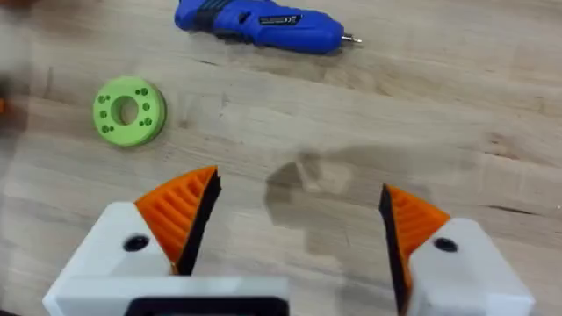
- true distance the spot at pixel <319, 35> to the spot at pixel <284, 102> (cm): 9.0
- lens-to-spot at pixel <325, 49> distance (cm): 37.8
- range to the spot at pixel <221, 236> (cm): 40.6
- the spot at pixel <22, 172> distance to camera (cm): 43.8
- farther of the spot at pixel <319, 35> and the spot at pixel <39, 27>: spot at pixel <39, 27>
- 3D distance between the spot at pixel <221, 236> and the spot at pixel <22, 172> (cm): 29.2
